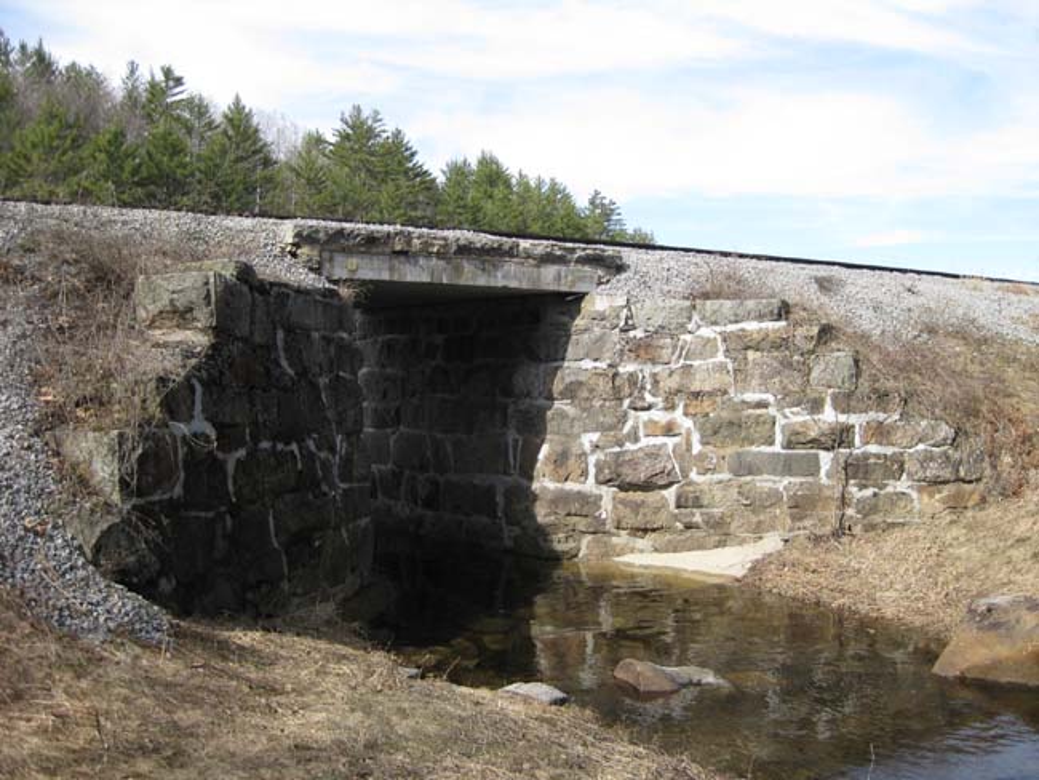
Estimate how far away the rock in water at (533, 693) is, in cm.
603.1
